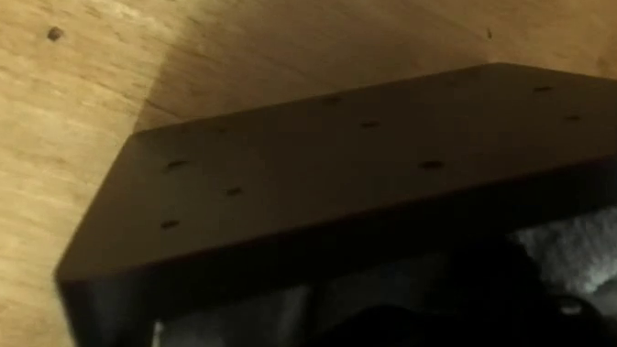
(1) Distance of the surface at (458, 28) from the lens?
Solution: 24.0 centimetres
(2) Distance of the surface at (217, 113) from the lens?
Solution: 23.5 centimetres
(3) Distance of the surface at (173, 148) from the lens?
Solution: 19.3 centimetres
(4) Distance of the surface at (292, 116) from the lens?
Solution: 20.9 centimetres
